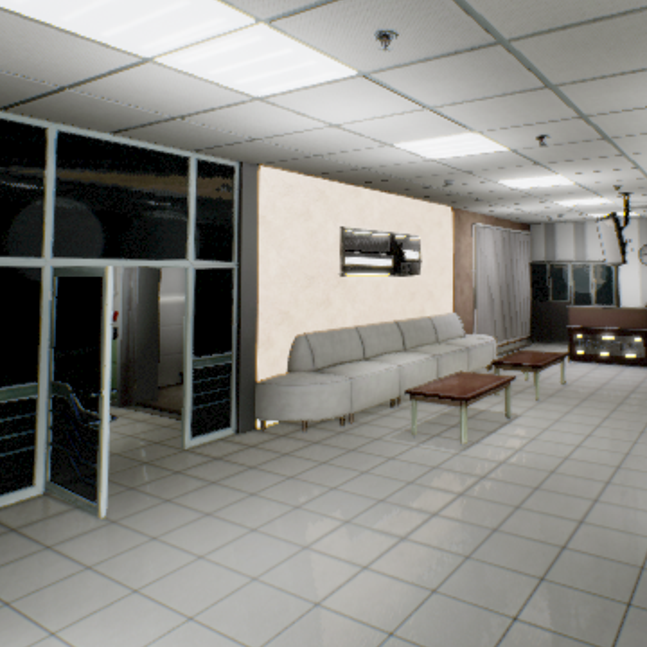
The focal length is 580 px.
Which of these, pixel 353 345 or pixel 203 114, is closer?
pixel 203 114

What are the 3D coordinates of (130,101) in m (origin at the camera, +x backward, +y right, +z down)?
(-4.48, -1.54, -1.80)

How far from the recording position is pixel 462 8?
8.99 ft

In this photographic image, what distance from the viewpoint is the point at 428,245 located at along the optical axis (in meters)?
11.0

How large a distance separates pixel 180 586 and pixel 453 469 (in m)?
2.90

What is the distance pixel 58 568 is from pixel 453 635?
2.56m

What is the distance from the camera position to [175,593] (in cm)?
383

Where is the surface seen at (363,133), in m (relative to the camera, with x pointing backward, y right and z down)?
(-5.44, 0.41, -1.90)

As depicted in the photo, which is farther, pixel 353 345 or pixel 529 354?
pixel 529 354

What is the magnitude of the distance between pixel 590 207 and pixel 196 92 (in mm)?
9937

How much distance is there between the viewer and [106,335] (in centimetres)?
480

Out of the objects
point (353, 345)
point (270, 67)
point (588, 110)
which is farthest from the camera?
point (353, 345)

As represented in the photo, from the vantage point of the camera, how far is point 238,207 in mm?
7045

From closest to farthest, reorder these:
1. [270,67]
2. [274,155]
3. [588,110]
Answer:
1. [270,67]
2. [588,110]
3. [274,155]

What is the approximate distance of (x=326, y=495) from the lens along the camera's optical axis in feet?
17.4

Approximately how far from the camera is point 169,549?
4.40 meters

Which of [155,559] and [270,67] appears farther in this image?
[155,559]

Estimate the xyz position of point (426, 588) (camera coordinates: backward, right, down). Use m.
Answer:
(-3.78, 0.65, 1.57)

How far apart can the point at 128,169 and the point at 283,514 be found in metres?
3.64

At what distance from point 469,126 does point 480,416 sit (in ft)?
13.8

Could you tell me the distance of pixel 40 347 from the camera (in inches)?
211

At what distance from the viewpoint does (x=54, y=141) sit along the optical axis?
5.22 metres

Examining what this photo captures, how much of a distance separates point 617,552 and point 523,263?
11836 millimetres
